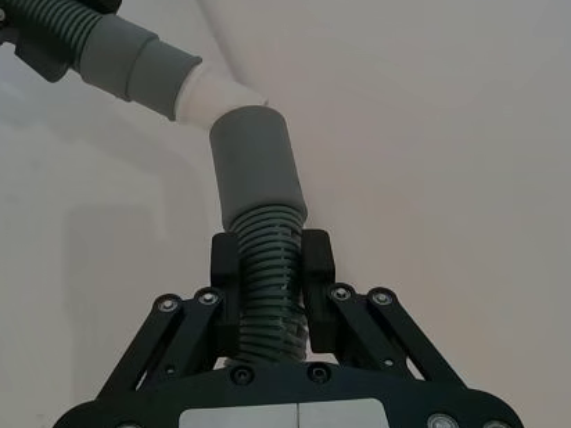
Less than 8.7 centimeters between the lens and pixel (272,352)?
no
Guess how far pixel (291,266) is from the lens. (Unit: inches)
6.5 inches
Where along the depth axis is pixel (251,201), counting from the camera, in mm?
170 millimeters
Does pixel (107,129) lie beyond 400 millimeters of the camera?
no
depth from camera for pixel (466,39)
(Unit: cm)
35.1 centimeters
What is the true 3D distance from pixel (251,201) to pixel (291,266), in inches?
0.9 inches
